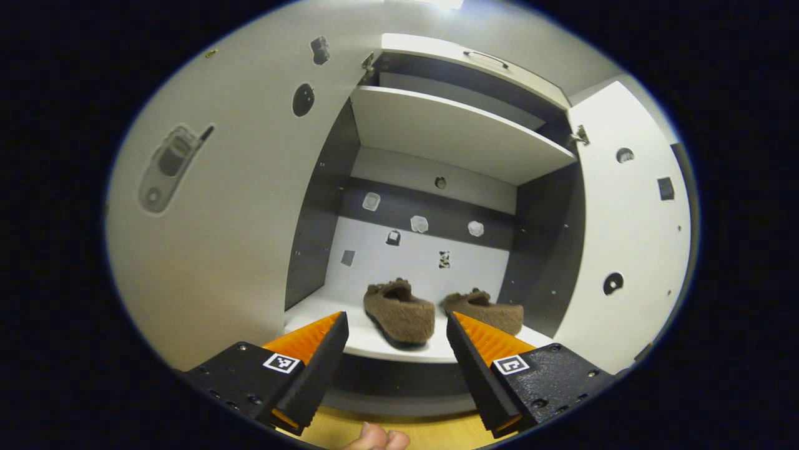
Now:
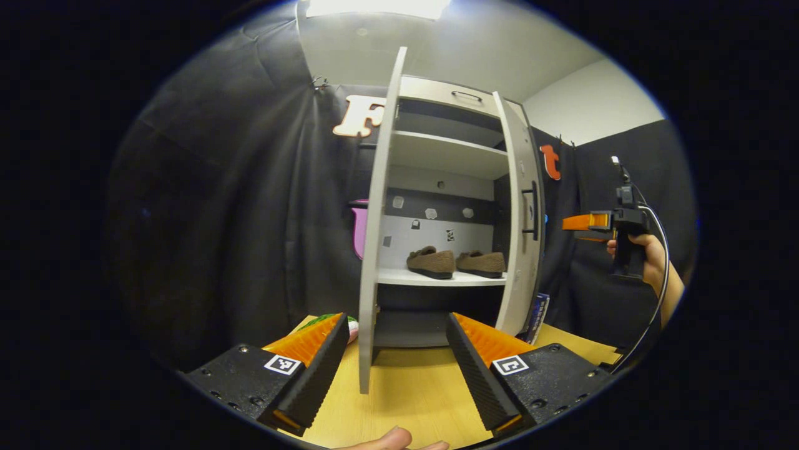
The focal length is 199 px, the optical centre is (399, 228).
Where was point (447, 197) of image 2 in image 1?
[447, 202]
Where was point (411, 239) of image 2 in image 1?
[384, 259]
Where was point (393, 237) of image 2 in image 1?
[357, 252]
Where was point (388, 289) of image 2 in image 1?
hidden
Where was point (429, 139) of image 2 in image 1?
[422, 99]
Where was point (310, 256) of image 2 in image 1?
hidden
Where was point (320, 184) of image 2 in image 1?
hidden
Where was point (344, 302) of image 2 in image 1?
hidden
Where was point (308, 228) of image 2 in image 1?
hidden
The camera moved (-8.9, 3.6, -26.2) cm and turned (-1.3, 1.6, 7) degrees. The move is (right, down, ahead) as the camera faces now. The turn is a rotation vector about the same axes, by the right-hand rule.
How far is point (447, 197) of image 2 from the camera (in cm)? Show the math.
Same point in image 1: (447, 202)
Lens distortion: small
With the camera's turn undone = (447, 202) rotated by (1.3, -1.6, -7) degrees = (438, 192)
Shift in x = 438 − 447 = -9 px, too small to triangulate
Depth by eye ≈ 76.3 cm
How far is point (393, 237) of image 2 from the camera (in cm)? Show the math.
Same point in image 1: (357, 252)
Lens distortion: small
With the camera's turn undone = (357, 252) rotated by (1.3, -1.6, -7) degrees = (354, 253)
Shift in x = 354 − 393 = -39 px
Pixels from centre = 354 − 399 = -45 px
Depth = (focal length × move right − pixels from centre × move ahead) ÷ shift = (199 × (-8.9) − (-45) × (-26.2)) ÷ (-39) = (-1771.1 − 1179) ÷ (-39) = -2950.1 ÷ (-39) = 75.6 cm
